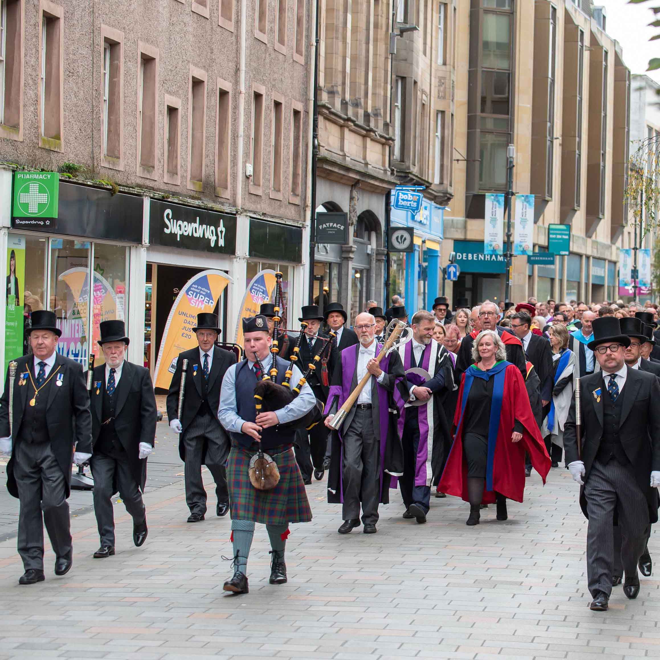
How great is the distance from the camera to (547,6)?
192ft

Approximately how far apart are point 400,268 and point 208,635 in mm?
31157

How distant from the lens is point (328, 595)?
7730mm

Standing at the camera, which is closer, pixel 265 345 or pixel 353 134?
pixel 265 345

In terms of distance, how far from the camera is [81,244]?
18328 millimetres

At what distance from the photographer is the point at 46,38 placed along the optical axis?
1747cm

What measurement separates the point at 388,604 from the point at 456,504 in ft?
15.6

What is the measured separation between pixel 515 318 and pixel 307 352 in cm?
259

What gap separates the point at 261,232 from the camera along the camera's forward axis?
25688 millimetres

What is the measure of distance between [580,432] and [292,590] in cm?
218

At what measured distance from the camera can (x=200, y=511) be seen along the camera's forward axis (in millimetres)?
10688

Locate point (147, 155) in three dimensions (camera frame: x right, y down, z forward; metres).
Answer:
(-3.23, -3.08, 20.88)

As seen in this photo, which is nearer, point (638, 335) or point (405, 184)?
point (638, 335)

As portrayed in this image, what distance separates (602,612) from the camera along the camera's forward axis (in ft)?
24.1

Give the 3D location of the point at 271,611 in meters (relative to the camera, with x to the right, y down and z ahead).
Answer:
(-0.36, 1.74, 7.30)

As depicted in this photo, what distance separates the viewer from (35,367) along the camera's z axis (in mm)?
8508

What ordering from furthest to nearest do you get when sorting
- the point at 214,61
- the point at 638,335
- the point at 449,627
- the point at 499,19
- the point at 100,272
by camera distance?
1. the point at 499,19
2. the point at 214,61
3. the point at 100,272
4. the point at 638,335
5. the point at 449,627

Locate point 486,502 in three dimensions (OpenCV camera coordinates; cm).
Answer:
(146, 160, 1098)

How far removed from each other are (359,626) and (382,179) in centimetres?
2691

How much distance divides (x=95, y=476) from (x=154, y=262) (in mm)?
11983

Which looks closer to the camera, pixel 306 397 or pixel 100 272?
pixel 306 397

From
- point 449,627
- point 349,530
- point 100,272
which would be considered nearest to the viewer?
point 449,627

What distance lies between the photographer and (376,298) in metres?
34.0
